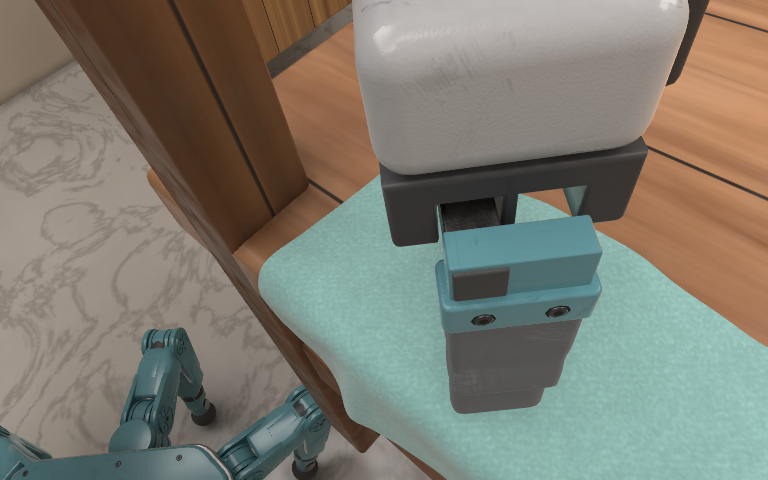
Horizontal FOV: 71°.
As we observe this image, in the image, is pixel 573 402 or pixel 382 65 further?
pixel 573 402

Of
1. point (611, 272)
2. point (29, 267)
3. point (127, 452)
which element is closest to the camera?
point (611, 272)

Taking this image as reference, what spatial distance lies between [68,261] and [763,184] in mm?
1470

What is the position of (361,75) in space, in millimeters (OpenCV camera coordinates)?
(-3, -25, 82)

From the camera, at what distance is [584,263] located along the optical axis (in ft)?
0.322

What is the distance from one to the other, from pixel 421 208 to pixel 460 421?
141mm

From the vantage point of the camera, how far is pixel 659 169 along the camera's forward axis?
283 mm

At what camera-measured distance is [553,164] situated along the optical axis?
0.318 ft

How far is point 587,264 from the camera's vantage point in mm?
98

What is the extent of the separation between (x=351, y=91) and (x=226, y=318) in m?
0.949

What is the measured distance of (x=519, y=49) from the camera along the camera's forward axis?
76 millimetres

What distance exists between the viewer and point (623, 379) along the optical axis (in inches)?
8.74

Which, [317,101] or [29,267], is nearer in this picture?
[317,101]

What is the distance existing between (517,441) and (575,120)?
0.526 ft

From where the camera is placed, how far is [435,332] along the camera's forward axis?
0.803ft

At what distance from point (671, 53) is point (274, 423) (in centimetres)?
81.3

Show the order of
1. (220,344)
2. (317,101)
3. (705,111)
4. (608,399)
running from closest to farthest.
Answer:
(608,399) → (705,111) → (317,101) → (220,344)

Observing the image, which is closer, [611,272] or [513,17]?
[513,17]

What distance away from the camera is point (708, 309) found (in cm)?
23.4

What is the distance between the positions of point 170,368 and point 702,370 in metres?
0.836

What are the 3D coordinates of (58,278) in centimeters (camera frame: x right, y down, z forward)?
(-80.6, 9.5, 132.6)

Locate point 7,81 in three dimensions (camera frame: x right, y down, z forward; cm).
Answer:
(-124.0, -52.2, 176.4)

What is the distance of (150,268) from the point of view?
1.307m
